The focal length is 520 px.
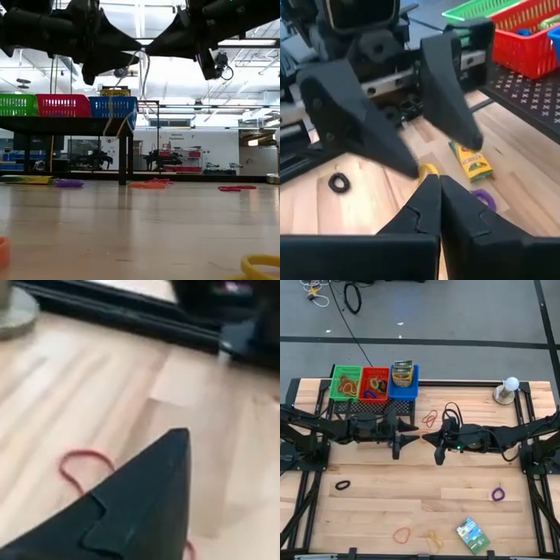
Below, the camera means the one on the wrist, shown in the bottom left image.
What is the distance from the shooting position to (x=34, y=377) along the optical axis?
509 mm

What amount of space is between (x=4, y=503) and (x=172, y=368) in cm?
24.2

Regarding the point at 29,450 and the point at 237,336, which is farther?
the point at 237,336

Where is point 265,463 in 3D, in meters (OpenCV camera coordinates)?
(0.110, 0.038, 0.446)

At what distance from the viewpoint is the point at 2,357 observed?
531 mm

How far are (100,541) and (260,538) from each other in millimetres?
334

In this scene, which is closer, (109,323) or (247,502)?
(247,502)

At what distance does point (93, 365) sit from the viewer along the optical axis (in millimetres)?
541

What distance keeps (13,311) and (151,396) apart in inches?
7.31

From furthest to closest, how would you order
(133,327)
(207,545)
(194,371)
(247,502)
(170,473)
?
(133,327)
(194,371)
(247,502)
(207,545)
(170,473)

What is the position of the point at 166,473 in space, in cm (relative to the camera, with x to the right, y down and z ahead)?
(0.5, 0.8, 8.4)

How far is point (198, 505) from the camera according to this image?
39.8cm

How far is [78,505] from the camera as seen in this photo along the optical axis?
7.6cm

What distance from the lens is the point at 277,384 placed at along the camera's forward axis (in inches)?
21.84

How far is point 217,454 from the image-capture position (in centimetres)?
44.9

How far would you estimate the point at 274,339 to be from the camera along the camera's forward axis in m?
0.564

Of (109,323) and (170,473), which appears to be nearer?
(170,473)

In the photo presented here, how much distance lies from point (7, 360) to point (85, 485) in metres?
0.187

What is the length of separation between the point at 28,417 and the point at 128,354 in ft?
0.499

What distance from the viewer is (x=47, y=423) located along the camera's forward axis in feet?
1.496

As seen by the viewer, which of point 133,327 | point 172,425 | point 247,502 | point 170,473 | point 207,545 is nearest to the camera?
point 170,473

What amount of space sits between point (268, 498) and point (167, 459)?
341 millimetres

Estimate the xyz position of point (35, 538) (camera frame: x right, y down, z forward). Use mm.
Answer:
(-12, 14, 68)
